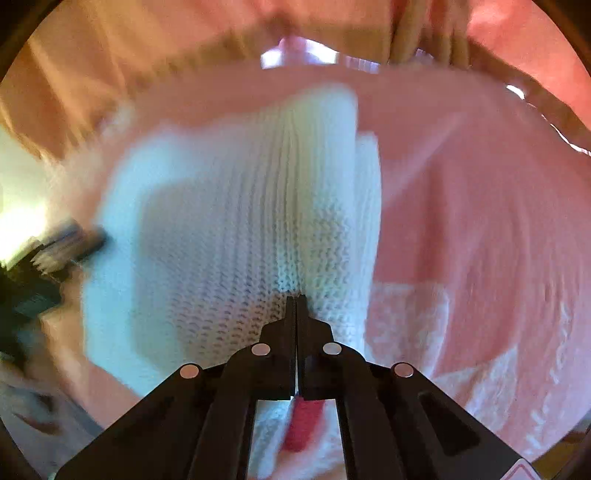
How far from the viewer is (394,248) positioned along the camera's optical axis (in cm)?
18.0

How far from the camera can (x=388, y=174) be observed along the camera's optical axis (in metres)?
0.206

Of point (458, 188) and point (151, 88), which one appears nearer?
point (458, 188)

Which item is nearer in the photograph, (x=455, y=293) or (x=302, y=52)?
(x=455, y=293)

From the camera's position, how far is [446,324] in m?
0.143

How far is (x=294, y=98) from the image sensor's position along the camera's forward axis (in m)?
0.268

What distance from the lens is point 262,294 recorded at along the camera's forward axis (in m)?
0.138

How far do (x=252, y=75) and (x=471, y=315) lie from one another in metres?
0.444

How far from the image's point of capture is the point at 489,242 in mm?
159

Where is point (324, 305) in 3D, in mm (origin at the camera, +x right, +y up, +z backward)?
(14, -31, -119)

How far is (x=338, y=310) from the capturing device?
0.385 feet

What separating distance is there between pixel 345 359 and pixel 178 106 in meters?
0.462

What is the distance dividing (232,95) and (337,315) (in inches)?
13.98

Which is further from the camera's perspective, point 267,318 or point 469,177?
point 469,177

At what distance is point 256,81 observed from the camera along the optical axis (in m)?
0.300

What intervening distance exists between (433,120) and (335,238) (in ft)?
0.764

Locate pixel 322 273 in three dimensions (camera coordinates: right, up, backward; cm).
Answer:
(1.4, -1.4, -12.6)
